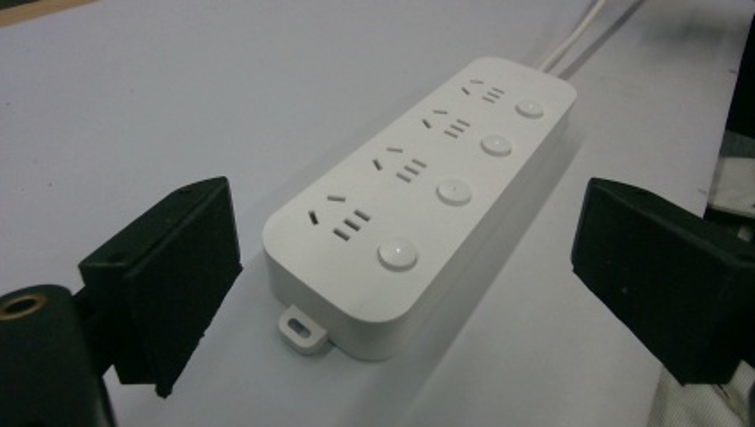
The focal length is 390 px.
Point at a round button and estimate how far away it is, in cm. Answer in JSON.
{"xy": [397, 251], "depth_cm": 14.6}
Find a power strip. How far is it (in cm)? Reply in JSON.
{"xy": [373, 239], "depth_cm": 15.1}
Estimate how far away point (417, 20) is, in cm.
37.6
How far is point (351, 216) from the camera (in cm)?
15.9
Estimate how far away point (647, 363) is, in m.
0.15
